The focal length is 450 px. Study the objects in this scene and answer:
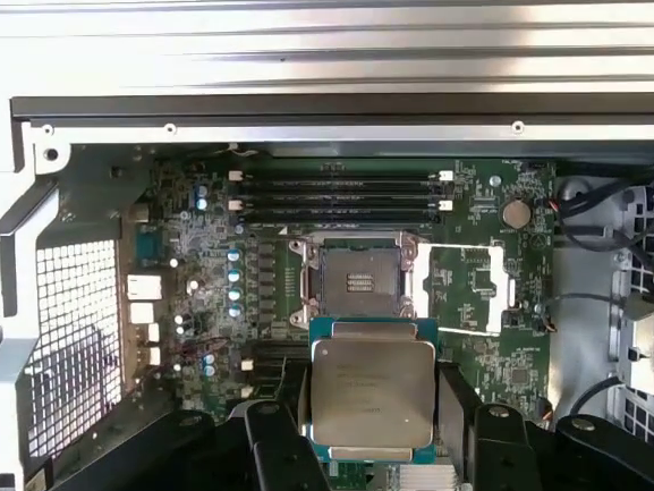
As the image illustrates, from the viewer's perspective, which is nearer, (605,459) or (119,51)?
(605,459)

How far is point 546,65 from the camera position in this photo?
169mm

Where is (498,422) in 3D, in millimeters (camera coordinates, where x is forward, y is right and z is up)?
(105, 41, -42)

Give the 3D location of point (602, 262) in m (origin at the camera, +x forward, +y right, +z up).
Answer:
(0.339, 0.213, -0.013)

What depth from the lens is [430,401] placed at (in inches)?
6.13

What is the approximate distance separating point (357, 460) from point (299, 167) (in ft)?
0.707

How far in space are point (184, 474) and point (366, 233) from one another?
245 mm

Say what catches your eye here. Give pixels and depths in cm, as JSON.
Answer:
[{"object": "cpu", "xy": [373, 392], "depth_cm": 15.6}]

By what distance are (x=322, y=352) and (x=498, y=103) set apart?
0.381 feet

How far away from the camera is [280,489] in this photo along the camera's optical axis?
78 millimetres

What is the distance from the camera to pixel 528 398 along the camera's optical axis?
33.6 centimetres

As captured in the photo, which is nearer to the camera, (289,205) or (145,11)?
(145,11)

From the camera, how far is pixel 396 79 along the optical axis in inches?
6.79

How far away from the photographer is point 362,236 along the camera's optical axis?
0.327m

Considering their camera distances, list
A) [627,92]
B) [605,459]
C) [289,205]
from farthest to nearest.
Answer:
1. [289,205]
2. [627,92]
3. [605,459]

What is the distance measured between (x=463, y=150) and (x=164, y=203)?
21.8 centimetres

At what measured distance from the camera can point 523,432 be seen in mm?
98

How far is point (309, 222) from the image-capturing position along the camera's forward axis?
0.327m
